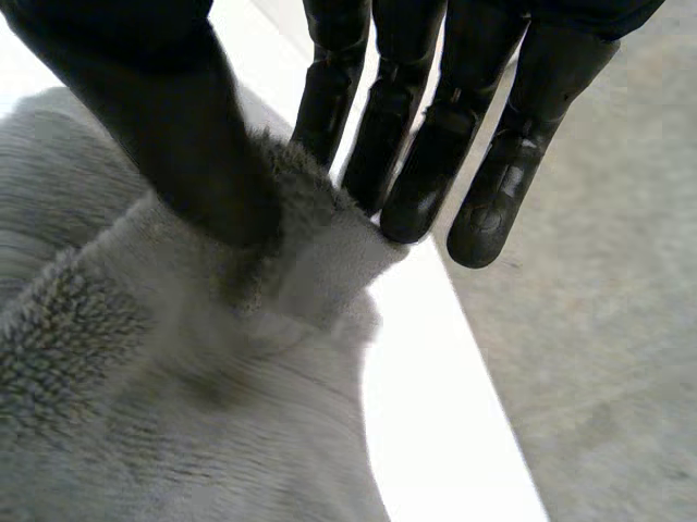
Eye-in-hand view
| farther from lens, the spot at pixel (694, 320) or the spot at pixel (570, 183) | spot at pixel (570, 183) |
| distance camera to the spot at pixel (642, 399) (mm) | 499 |
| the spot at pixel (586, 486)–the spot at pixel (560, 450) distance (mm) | 44 |
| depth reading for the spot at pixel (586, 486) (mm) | 501 |
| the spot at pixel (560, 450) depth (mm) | 529 |
